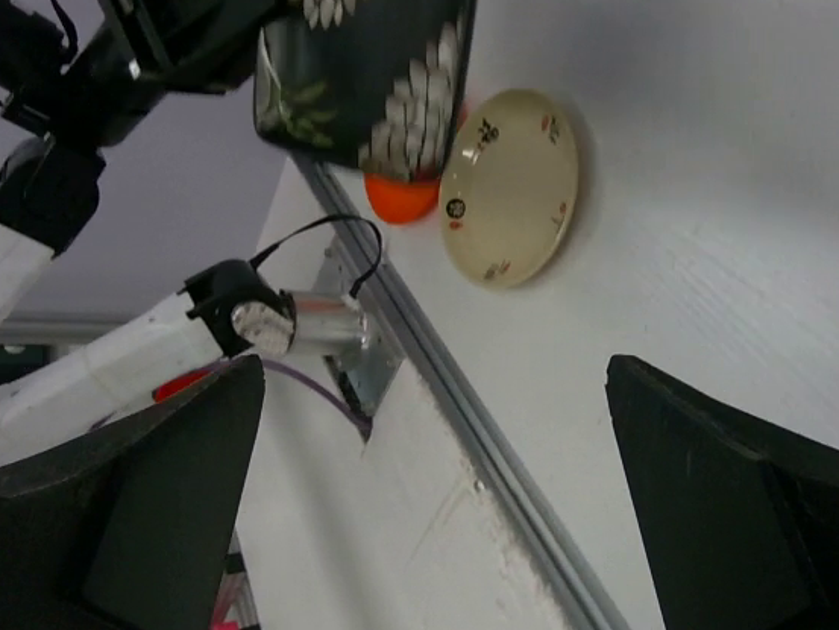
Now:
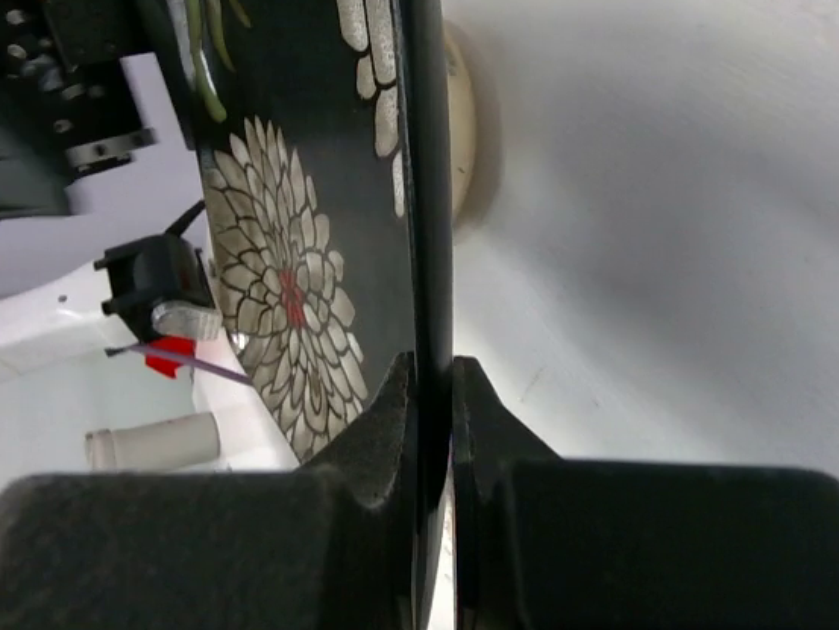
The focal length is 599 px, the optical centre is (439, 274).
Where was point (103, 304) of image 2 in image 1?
[188, 313]
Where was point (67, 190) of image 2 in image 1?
moved
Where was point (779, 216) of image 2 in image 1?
out of view
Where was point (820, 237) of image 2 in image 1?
out of view
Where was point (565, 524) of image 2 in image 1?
on the gripper
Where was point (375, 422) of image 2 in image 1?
on the gripper
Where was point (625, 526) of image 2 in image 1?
on the gripper
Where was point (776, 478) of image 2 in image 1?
on the gripper
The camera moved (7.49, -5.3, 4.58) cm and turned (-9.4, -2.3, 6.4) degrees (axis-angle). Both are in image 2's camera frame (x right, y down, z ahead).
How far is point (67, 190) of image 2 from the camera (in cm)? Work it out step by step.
Match in image 1: it moved, so can't triangulate
Depth ≈ 22.0 cm
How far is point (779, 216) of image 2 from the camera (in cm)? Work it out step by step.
Match in image 1: out of view, so can't triangulate
Depth ≈ 21.0 cm
